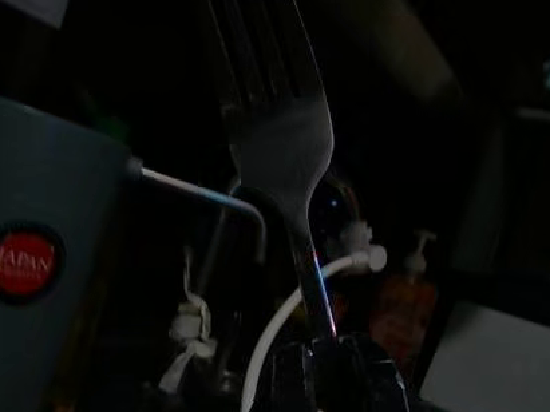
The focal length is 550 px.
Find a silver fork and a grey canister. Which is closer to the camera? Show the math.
Silver fork: pixel (266, 80), depth ≈ 12.7 cm
Grey canister: pixel (3, 190), depth ≈ 28.0 cm
Depths: 12.7 < 28.0
Closer to the camera: silver fork
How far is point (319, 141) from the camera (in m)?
0.124
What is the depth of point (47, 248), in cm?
29.7
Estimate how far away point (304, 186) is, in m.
0.123
